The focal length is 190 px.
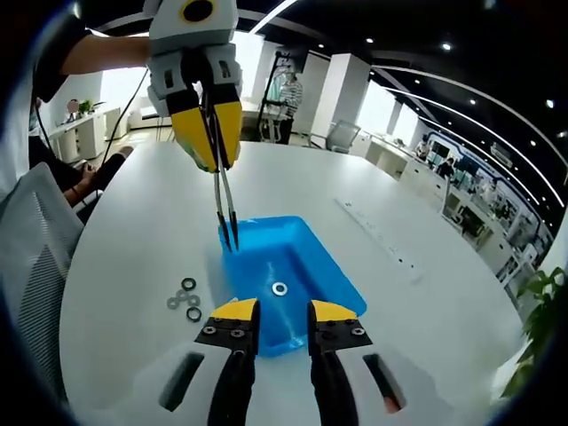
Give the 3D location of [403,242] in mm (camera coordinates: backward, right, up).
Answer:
(-390, 288, -62)

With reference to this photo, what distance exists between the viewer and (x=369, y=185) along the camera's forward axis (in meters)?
0.649

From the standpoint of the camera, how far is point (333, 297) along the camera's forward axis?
0.212 metres

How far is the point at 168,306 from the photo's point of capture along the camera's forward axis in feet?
0.544

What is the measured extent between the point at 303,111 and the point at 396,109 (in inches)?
116.84

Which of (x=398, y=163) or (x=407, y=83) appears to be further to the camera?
(x=407, y=83)

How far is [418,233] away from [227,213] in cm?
51.4

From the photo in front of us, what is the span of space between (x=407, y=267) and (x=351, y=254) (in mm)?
142

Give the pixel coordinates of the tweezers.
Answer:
(232, 214)

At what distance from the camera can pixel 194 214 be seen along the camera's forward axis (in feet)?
0.995

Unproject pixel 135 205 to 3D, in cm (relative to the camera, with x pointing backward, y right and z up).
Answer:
(-27.6, -28.7, 2.3)

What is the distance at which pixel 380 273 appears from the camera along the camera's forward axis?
0.290m

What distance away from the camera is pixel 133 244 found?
0.696ft

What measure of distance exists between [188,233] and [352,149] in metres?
3.152

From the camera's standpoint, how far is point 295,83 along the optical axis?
1.694 metres

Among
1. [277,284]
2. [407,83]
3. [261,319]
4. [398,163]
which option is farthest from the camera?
[407,83]

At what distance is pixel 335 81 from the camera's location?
10.862 ft

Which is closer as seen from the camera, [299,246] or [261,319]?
[261,319]
